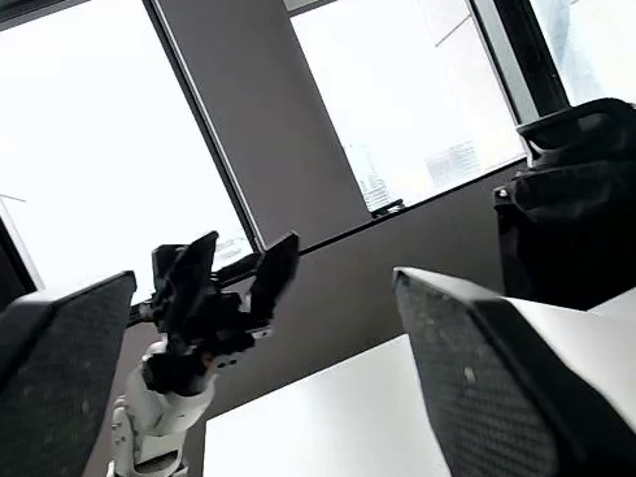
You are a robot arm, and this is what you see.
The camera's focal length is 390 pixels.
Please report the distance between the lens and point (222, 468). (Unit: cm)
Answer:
about 65.6cm
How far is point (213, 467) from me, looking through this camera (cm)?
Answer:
about 67.0cm
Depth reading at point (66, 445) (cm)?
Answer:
about 6.5cm
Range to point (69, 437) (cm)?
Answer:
about 6.6cm
